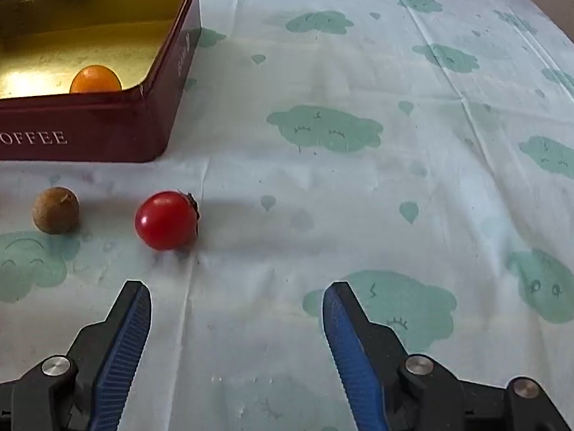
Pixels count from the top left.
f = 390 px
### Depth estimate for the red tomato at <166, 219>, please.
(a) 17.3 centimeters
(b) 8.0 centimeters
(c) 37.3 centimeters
a

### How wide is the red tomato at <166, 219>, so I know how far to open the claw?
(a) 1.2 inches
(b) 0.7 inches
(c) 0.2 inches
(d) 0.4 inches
a

